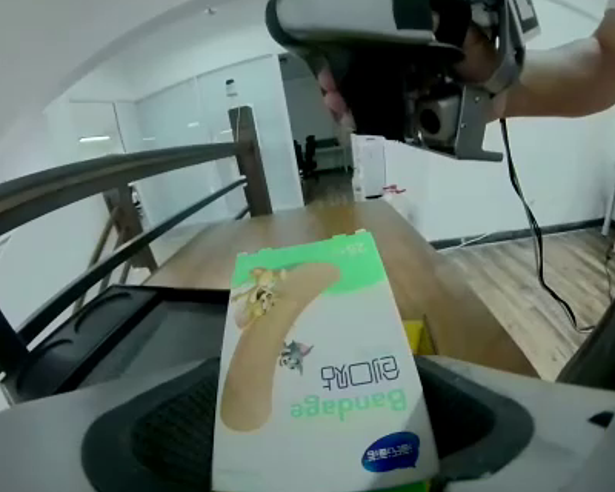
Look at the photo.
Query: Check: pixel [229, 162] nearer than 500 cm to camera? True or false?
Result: true
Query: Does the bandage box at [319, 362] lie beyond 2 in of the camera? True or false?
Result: true
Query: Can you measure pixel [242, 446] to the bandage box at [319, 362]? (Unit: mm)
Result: I get 43 mm.
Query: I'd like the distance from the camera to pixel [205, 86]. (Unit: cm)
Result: 304.2 cm.
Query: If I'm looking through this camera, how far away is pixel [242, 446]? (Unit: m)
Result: It's 0.067 m away.
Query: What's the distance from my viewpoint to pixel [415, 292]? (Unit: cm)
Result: Depth: 30.1 cm.
